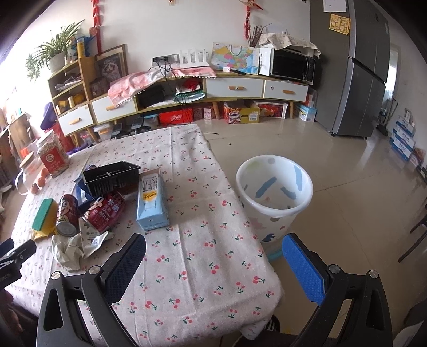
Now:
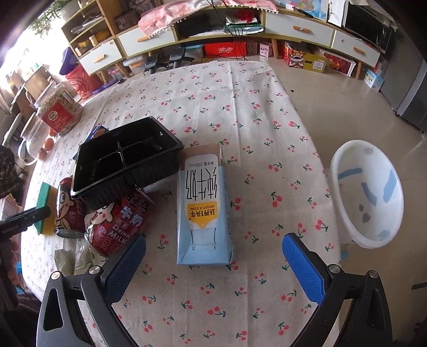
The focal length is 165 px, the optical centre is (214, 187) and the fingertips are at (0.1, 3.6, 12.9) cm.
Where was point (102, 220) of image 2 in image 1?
[96, 206]
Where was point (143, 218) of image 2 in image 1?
[119, 207]
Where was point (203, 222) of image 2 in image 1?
[150, 199]
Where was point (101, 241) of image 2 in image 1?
[93, 217]
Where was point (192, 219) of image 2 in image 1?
[145, 199]
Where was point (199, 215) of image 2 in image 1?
[148, 196]
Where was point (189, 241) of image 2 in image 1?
[143, 208]
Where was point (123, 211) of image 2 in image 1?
[109, 201]
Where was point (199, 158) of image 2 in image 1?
[149, 175]
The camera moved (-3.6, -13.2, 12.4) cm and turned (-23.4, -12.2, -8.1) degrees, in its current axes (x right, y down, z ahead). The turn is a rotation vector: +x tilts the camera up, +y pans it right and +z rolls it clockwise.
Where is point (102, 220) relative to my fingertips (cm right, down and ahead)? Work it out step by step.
In image 1: (96, 206)
Lens distortion: significant, but it mostly cancels in the depth
With the camera's turn undone = (96, 206) rotated by (23.4, 12.2, 8.1) degrees = (141, 125)
Disparity in y = 125 − 220 = -95 px
Pixels from centre = 125 − 187 = -62 px
Depth = (focal length × move down − pixels from centre × move ahead) / disparity = (165 × (-13.2) − (-62) × 12.4) / (-95) = (-2178 − (-768.8)) / (-95) = -1409.2 / (-95) = 14.8 cm
Right of the camera ≈ -12.3 cm
Down from the camera ≈ 3.5 cm
From the fingertips = (right, down, depth) − fingertips = (-12.3, 3.5, 14.8) − (0.1, 3.6, 12.9) = (-12.4, -0.1, 1.9) cm
Would closing now pinch that exact spot? no
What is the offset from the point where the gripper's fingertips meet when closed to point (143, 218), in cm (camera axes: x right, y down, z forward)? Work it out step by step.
In image 1: (119, 207)
Lens distortion: significant, but it mostly cancels in the depth
With the camera's turn undone = (119, 207) rotated by (23.4, 12.2, 8.1) degrees = (161, 129)
Disparity in y = 129 − 218 = -89 px
Pixels from centre = 129 − 187 = -58 px
Depth = (focal length × move down − pixels from centre × move ahead) / disparity = (165 × (-13.2) − (-58) × 12.4) / (-89) = (-2178 − (-719.2)) / (-89) = -1458.8 / (-89) = 16.4 cm
Right of the camera ≈ -7.6 cm
Down from the camera ≈ 3.3 cm
From the fingertips = (right, down, depth) − fingertips = (-7.6, 3.3, 16.4) − (0.1, 3.6, 12.9) = (-7.7, -0.3, 3.5) cm
Would closing now pinch that exact spot? no
